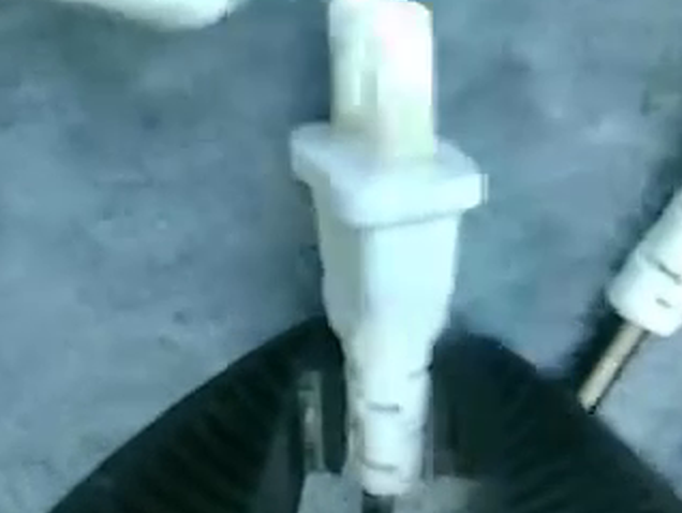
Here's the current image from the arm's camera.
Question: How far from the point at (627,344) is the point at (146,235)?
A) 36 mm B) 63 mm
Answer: B

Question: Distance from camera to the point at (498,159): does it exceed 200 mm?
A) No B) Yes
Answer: A

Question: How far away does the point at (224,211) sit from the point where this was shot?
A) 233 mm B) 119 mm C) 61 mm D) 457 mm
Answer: B

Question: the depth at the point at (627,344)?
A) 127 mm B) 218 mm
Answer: A

